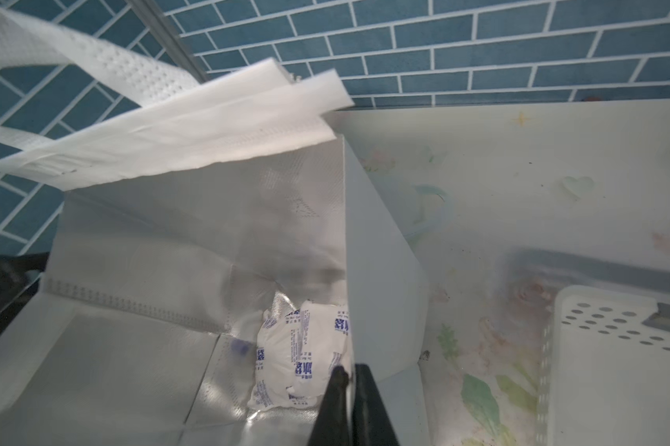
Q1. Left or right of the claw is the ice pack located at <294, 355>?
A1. left

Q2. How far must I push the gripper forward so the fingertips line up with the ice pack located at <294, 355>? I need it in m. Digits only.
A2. 0.160

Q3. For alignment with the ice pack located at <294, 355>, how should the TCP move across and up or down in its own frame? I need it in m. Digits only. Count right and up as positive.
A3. [-0.063, -0.190]

